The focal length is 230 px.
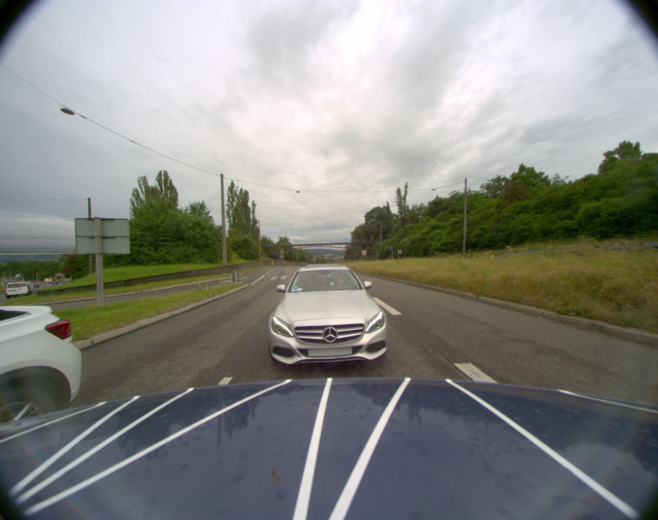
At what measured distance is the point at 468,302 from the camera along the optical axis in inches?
322

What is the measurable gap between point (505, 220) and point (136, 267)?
4242cm

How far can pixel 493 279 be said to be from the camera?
8155 millimetres

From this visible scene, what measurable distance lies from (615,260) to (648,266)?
780mm

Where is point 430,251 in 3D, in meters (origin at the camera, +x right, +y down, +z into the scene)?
(18.41, -2.01, 42.50)

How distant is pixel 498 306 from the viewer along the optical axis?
6948mm

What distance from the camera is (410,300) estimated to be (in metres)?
8.97

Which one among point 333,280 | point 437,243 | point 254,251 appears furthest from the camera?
point 254,251

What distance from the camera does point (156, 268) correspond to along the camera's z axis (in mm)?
22480

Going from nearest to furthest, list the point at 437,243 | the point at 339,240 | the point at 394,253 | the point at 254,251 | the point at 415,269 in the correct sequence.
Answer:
the point at 415,269 → the point at 437,243 → the point at 254,251 → the point at 394,253 → the point at 339,240

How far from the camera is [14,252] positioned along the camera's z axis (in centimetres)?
5175

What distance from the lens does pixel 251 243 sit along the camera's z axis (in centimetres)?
4960

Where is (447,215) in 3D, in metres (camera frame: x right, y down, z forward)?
(26.54, -10.70, 52.31)

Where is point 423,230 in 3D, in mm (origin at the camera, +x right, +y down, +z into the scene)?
(19909, -6755, 49481)

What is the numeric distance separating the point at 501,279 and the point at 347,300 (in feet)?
21.2

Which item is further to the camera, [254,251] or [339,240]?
[339,240]

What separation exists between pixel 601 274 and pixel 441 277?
5.23 m

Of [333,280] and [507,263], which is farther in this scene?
[507,263]

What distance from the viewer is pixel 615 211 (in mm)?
18450

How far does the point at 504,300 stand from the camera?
7.21 meters

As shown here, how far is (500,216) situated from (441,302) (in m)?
28.5

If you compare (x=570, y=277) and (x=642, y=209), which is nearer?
(x=570, y=277)

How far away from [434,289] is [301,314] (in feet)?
30.6
